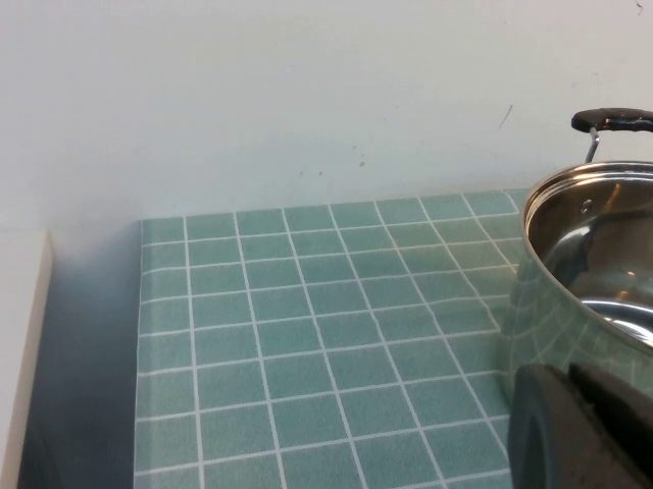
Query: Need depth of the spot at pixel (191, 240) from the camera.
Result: 62.5 centimetres.
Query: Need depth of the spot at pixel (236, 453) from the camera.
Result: 41.7 centimetres.
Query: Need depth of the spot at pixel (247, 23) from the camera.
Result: 54.9 centimetres.
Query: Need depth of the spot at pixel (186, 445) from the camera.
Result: 42.1 centimetres.
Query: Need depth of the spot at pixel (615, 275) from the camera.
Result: 51.4 centimetres.
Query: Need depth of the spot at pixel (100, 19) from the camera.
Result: 52.2 centimetres.
